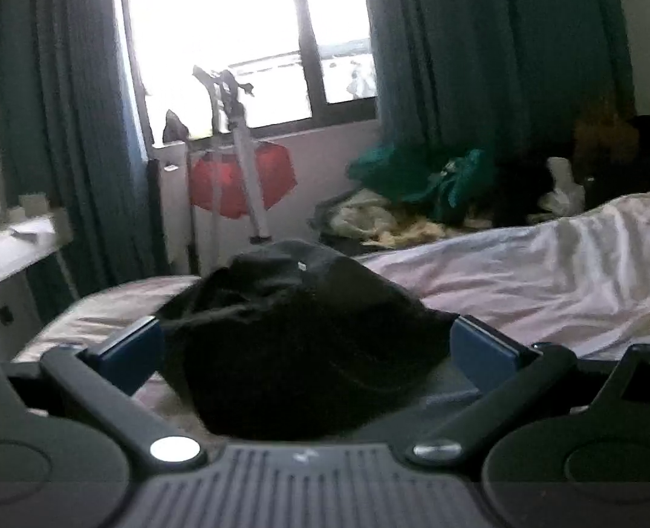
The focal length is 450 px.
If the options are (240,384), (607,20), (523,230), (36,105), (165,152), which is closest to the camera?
(240,384)

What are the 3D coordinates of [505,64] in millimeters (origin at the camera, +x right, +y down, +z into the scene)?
(770, -820, 1653)

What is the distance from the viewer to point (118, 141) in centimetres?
181.7

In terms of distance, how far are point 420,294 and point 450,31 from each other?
141.9 centimetres

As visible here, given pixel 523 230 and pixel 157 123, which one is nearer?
pixel 523 230

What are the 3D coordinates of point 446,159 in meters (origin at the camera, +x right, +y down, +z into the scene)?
(0.492, -0.414, 1.734)

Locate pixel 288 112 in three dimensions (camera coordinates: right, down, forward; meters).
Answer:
(-0.173, -0.713, 2.034)

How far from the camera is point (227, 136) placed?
1460mm

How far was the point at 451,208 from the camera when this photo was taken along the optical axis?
1.50 meters

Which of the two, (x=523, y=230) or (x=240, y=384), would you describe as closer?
(x=240, y=384)

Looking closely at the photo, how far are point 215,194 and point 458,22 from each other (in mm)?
1214

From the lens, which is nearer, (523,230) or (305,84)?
(523,230)

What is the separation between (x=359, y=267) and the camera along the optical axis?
1.857 ft

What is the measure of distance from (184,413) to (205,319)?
12.8cm

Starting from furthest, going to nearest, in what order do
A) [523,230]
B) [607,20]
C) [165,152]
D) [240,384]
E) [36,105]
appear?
[36,105] → [607,20] → [165,152] → [523,230] → [240,384]

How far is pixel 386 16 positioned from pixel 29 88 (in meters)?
1.73

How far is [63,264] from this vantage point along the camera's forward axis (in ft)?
6.08

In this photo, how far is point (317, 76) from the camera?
1948 mm

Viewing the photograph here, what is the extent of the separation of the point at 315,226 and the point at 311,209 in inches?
5.48

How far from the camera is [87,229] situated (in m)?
1.92

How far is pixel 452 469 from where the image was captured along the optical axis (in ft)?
0.19

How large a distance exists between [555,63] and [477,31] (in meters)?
0.38

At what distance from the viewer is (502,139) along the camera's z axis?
174.8 cm
